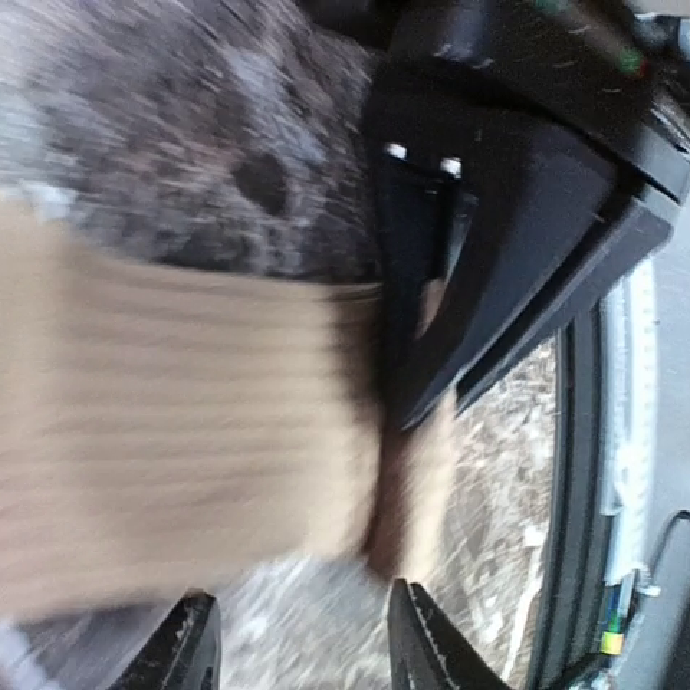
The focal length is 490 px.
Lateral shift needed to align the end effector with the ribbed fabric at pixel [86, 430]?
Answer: left: 0.046 meters
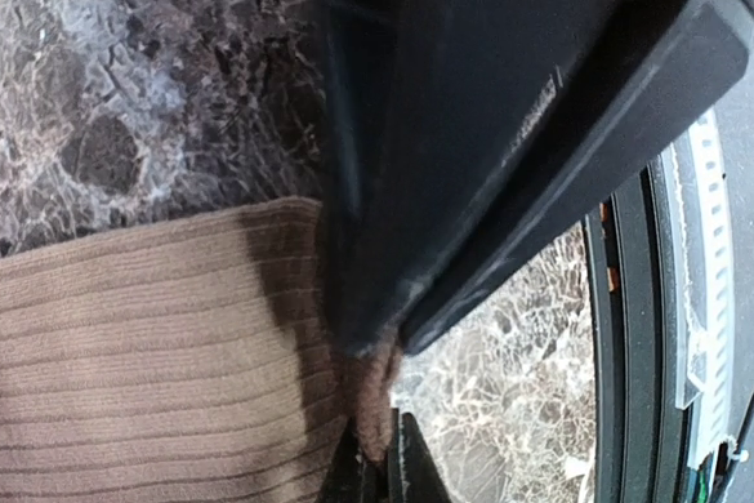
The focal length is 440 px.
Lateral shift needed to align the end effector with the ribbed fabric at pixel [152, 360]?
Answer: left: 0.046 meters
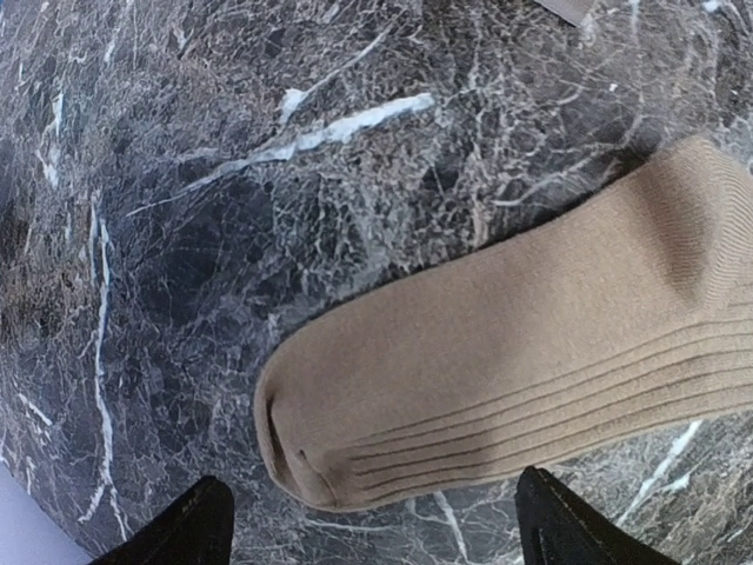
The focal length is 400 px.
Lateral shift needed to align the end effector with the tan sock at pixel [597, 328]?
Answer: right: 0.062 meters
